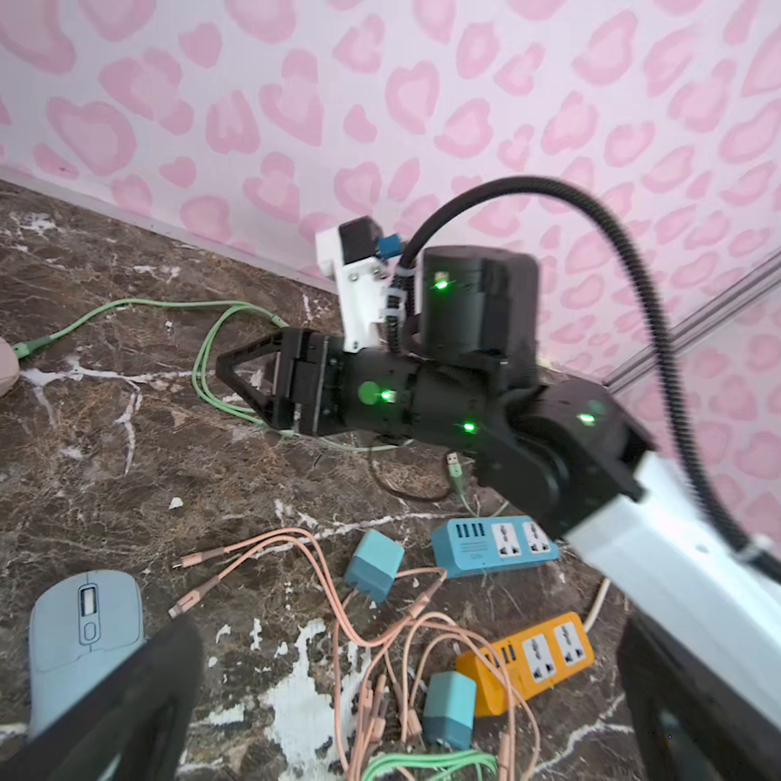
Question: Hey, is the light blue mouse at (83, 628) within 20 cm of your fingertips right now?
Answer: No

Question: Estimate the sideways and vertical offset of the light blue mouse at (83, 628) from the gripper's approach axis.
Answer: Left 19.8 cm, down 15.4 cm

